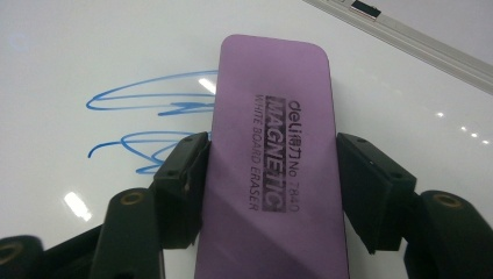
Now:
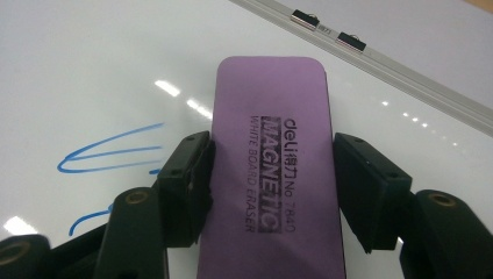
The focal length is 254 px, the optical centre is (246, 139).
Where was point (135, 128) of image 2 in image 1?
[154, 79]
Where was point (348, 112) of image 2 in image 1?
[354, 75]
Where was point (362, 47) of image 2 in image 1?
[376, 14]
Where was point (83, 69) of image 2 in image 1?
[118, 31]
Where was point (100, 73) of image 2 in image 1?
[131, 35]
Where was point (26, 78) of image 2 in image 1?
[74, 37]
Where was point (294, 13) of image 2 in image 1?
out of view
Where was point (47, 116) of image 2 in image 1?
[86, 67]
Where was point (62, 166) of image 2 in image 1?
[92, 106]
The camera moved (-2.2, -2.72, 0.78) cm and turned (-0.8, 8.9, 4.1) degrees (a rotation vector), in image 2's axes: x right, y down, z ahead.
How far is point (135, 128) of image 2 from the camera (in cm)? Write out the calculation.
Match in image 1: (154, 79)
Lens distortion: small
Without the rotation = (154, 79) rotated by (0.8, -8.9, -4.1) degrees = (101, 79)
Disparity in y = 79 − 128 = -49 px
Pixels from centre = 79 − 139 = -60 px
Depth = (focal length × move down − pixels from centre × move ahead) ÷ disparity = (254 × (-2.72) − (-60) × 0.78) ÷ (-49) = (-690.88 − (-46.8)) ÷ (-49) = -644.08 ÷ (-49) = 13.1 cm
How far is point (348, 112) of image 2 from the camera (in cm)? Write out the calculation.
Match in image 1: (354, 75)
Lens distortion: small
Without the rotation = (354, 75) rotated by (0.8, -8.9, -4.1) degrees = (306, 69)
Disparity in y = 69 − 112 = -43 px
Pixels from centre = 69 − 139 = -70 px
Depth = (focal length × move down − pixels from centre × move ahead) ÷ disparity = (254 × (-2.72) − (-70) × 0.78) ÷ (-43) = (-690.88 − (-54.6)) ÷ (-43) = -636.28 ÷ (-43) = 14.8 cm
